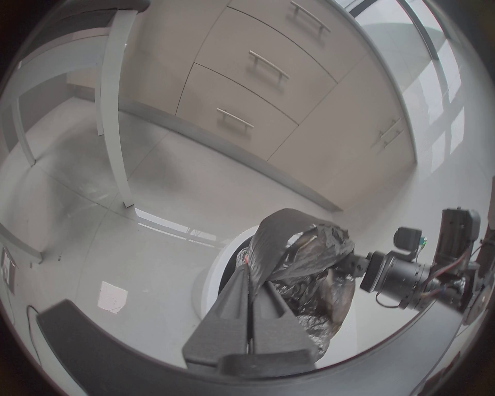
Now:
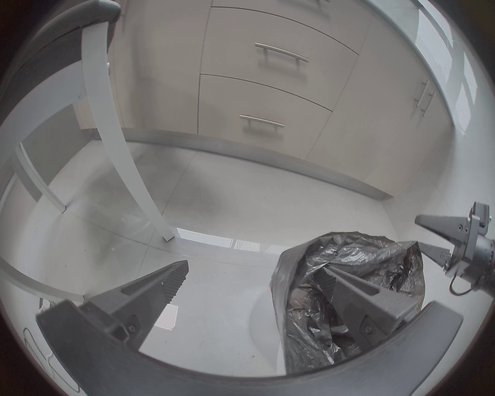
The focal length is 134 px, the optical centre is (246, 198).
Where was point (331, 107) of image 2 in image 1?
[299, 121]
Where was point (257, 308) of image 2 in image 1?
[200, 280]
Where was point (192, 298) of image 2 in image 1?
[142, 263]
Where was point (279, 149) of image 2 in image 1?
[245, 146]
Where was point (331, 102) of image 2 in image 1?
[300, 117]
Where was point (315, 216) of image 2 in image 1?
[265, 212]
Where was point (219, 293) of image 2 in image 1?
[167, 262]
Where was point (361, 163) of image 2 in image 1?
[316, 175]
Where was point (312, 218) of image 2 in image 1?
[262, 213]
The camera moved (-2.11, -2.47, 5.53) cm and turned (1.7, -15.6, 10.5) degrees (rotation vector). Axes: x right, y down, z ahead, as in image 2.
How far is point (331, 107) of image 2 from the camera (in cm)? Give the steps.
In image 1: (299, 121)
Lens distortion: too large to triangulate
Depth ≈ 34.9 cm
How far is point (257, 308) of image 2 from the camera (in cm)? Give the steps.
In image 1: (200, 280)
Lens distortion: too large to triangulate
Depth ≈ 26.8 cm
